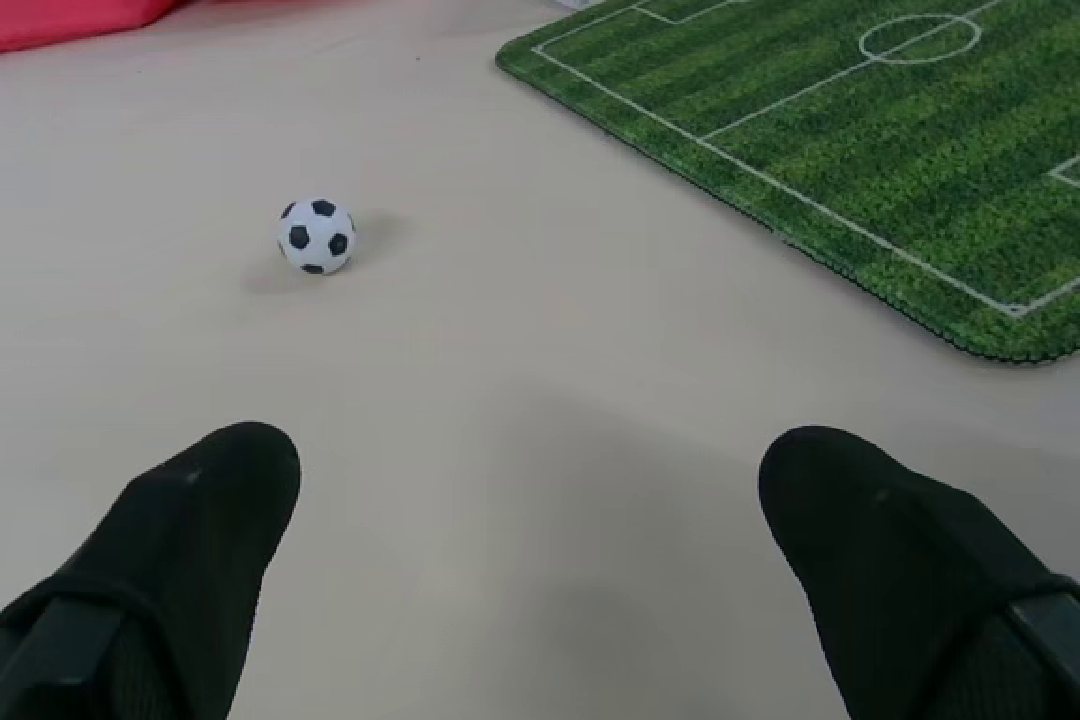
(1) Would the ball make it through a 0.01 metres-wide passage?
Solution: no
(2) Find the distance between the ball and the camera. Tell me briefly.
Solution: The range from the camera to the ball is 0.228 metres.
